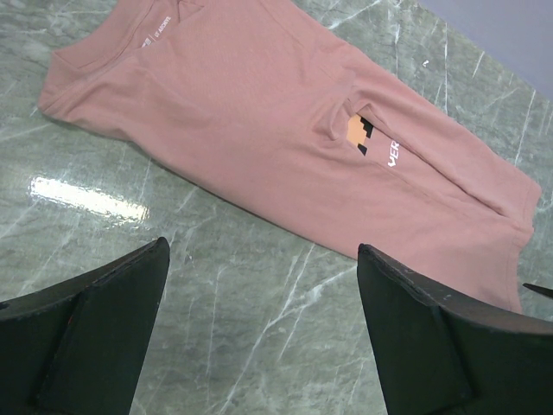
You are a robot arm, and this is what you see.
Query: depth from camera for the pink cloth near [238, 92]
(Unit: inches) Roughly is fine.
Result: 13 inches
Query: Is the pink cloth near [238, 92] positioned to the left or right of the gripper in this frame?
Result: left
